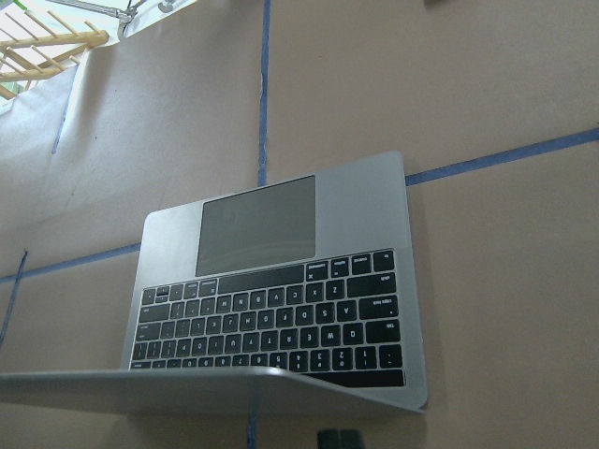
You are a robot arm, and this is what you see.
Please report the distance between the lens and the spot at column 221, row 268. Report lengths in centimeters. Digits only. 43.0
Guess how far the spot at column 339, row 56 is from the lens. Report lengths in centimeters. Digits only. 48.0
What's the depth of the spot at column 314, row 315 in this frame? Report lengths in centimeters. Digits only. 36.3
